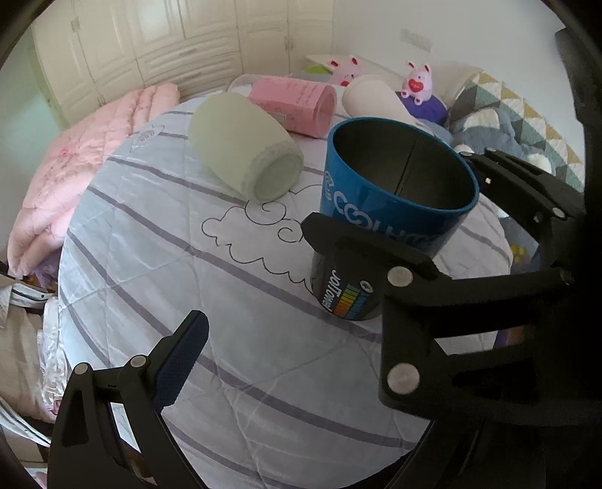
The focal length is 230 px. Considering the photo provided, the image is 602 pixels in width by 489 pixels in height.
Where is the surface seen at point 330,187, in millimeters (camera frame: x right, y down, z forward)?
(12, -21, 80)

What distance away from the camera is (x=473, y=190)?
70 mm

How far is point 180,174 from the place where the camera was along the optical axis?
223 millimetres

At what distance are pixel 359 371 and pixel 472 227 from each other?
175mm

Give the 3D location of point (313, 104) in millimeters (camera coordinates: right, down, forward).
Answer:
(18, -145, 203)

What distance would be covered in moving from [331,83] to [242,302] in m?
0.641

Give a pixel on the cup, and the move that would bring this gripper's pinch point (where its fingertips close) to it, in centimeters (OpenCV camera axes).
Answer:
(391,210), offset (2.9, -4.6, -6.5)

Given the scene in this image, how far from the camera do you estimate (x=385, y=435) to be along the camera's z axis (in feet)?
0.344

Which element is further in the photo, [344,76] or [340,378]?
[344,76]

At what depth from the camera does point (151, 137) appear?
0.885 ft

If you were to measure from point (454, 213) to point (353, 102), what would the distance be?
0.232 m

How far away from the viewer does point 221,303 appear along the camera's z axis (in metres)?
0.154

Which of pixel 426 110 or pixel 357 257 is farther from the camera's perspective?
pixel 426 110

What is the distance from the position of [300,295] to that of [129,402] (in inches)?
4.94

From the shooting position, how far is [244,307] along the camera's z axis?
153mm

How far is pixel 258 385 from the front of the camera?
0.126 m

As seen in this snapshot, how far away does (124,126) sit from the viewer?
0.653m

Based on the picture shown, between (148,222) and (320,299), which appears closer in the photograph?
(320,299)
